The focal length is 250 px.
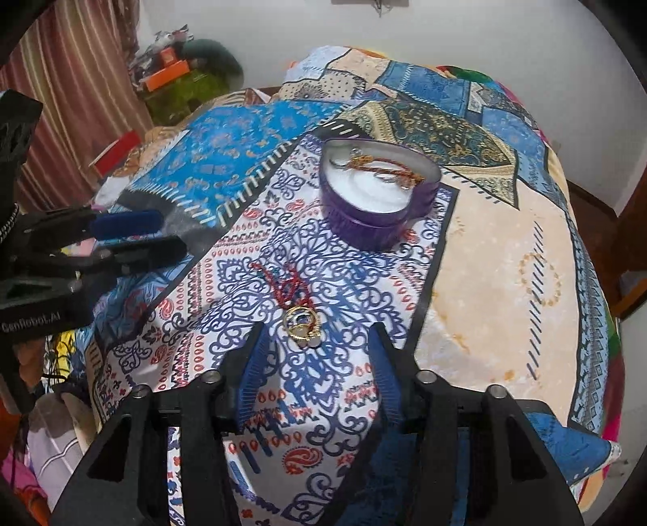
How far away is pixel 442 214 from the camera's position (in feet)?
0.623

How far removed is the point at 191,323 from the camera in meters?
0.152

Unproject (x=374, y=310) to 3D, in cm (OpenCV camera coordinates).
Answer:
(3.3, 2.4, 13.5)

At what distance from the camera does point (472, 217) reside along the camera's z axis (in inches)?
7.29

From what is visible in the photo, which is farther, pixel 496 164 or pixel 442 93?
pixel 442 93

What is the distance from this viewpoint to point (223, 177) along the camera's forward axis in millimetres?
227

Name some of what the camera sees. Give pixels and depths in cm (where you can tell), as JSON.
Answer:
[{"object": "purple heart-shaped jewelry box", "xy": [378, 194], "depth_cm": 16.3}, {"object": "gold charm", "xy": [301, 320], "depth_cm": 13.8}, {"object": "red-gold bracelet", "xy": [382, 168]}]

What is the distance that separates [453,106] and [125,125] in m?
1.869

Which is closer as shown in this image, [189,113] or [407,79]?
[407,79]

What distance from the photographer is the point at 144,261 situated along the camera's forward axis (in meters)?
0.098

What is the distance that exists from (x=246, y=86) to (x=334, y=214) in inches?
70.72

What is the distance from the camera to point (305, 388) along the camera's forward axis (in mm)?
115

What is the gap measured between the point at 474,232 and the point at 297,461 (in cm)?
20.6

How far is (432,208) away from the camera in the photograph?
18.8 cm

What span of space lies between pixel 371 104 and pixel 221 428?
327 millimetres

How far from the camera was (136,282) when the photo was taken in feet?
0.541

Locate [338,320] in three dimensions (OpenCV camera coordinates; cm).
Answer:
(1.3, 2.9, 13.5)

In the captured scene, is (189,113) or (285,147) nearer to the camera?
(285,147)
